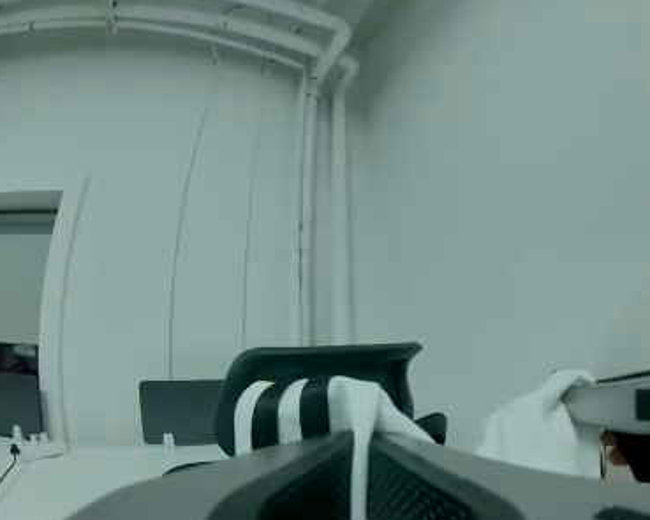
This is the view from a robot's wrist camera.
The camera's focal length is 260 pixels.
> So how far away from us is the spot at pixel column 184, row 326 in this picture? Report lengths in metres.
1.012 m
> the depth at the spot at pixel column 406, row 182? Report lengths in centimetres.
129.1 cm
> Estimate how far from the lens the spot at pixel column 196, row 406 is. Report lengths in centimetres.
82.1 cm
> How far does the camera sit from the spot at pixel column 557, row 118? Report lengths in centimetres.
61.0 cm
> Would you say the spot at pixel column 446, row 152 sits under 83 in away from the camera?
yes
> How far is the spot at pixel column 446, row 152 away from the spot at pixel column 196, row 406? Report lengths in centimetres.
140.5 cm
